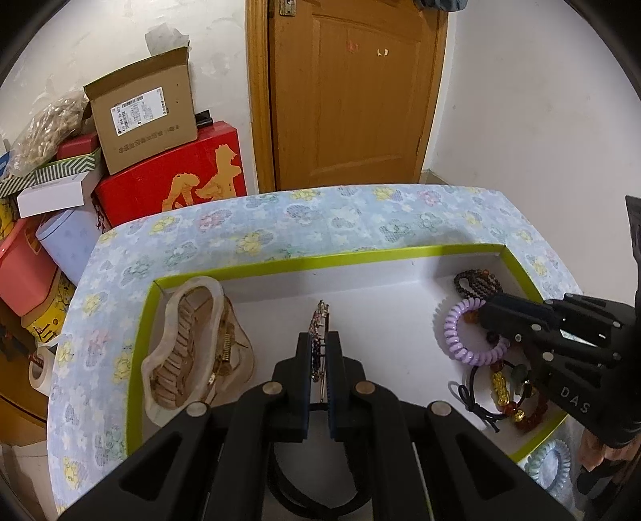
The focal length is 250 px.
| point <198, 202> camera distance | 23 inches. |
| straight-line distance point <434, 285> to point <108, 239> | 14 inches. |
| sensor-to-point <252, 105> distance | 24 inches. |
